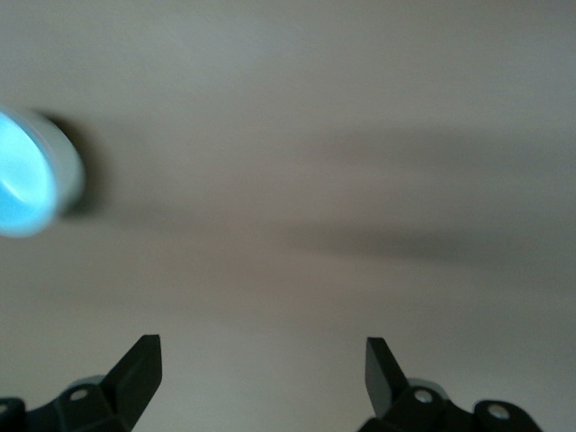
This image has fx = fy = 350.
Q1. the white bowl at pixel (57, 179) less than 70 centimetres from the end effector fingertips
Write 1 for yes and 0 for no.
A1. 1

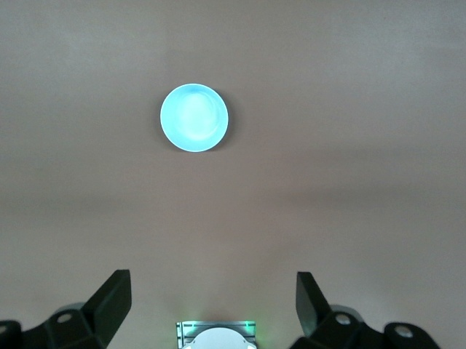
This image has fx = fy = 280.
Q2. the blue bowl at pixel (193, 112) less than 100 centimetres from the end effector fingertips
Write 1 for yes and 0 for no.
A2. 1

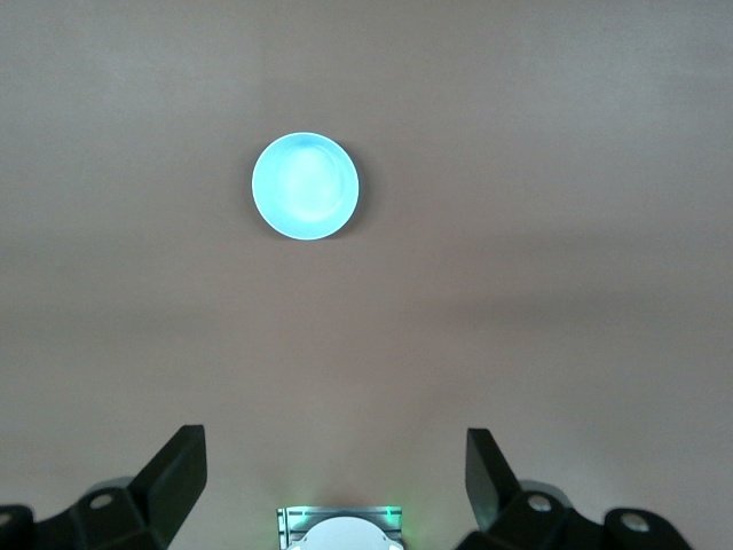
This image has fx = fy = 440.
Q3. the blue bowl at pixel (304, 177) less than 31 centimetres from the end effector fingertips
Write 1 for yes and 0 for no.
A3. 0

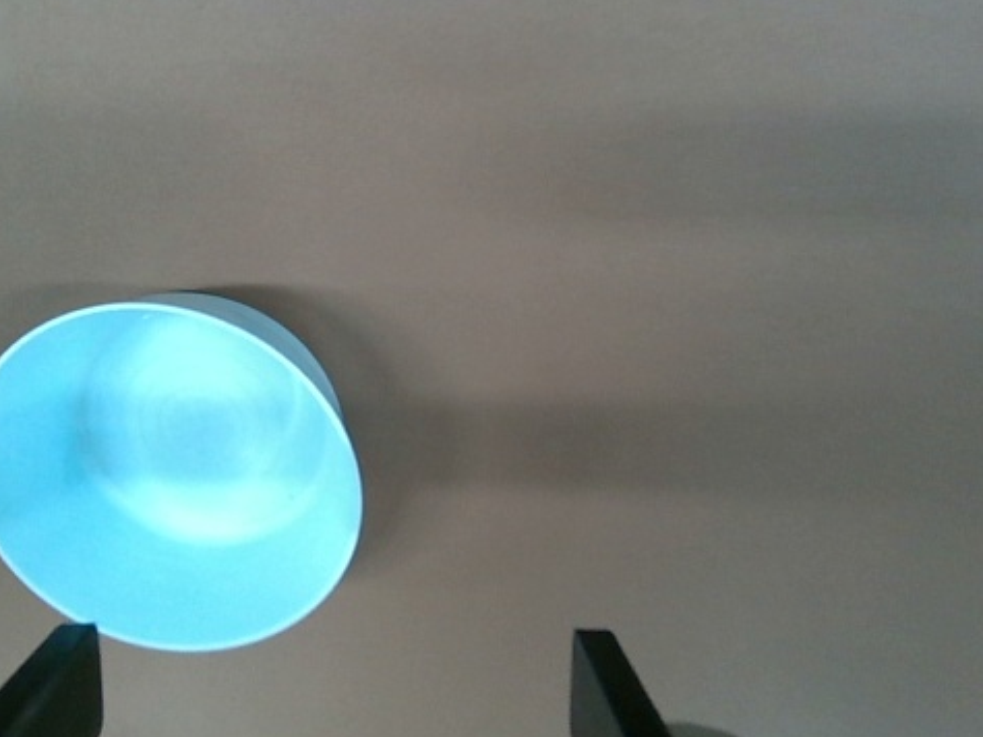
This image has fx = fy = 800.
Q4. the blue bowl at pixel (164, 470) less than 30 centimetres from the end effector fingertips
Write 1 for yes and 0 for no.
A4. 1

